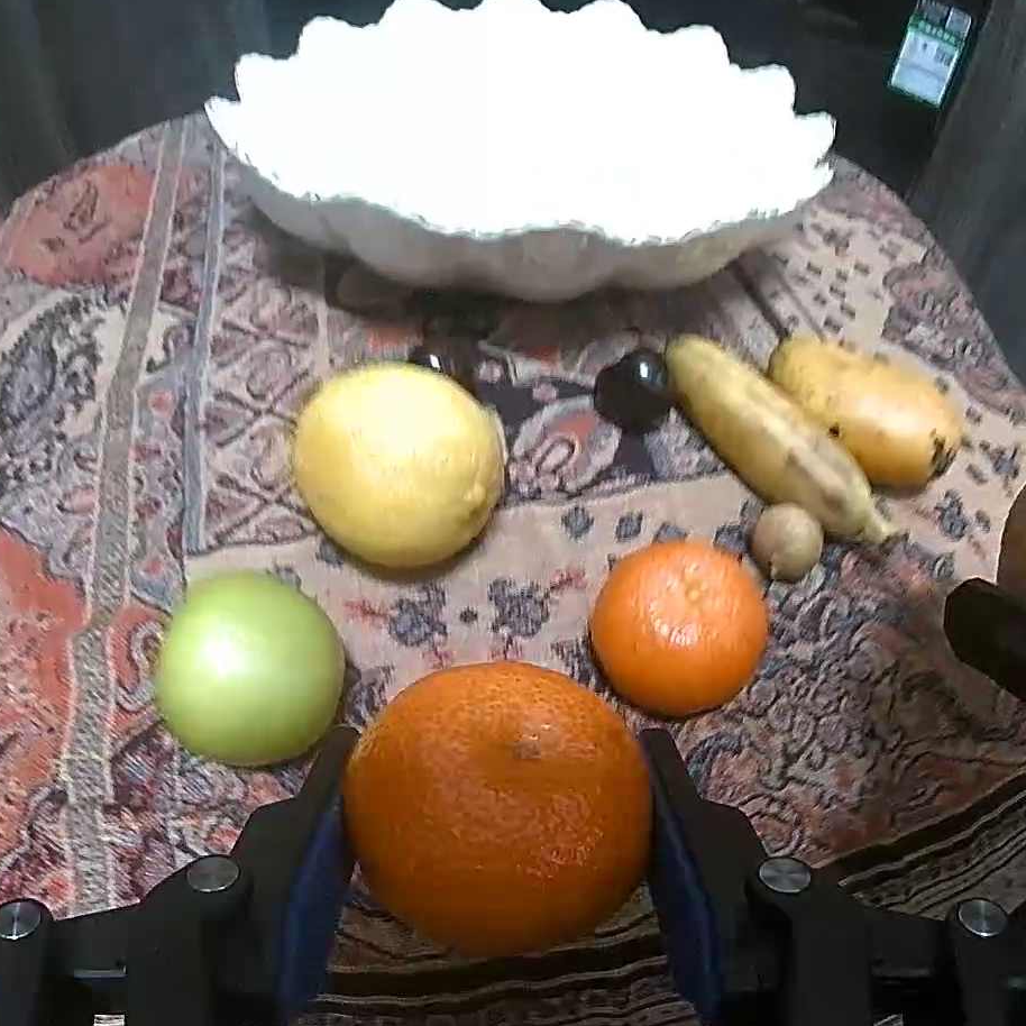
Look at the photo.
**If the yellow mango and the lemon traded places, would the lemon then be on the right or left of the yellow mango in the photo?**
right

**Sweeping your eyes across this photo in one direction, from which side, left or right, should you start so that the green apple is seen before the banana?**
left

**If fog creeps into the image from the bottom edge, which of the green apple or the banana is swallowed first?**
the green apple

**Coming at the green apple from the same side as the dark plum: is that the left or right in the camera image?**
right

**An arrow in the image starts at the dark plum and ends at the yellow mango. Ignoring vertical movement, which way does it point, right or left?**
right

**If this photo were flipped horizontally, left to right, would the lemon be on the right or left side of the small brown fruit at (787, 540)?**
right

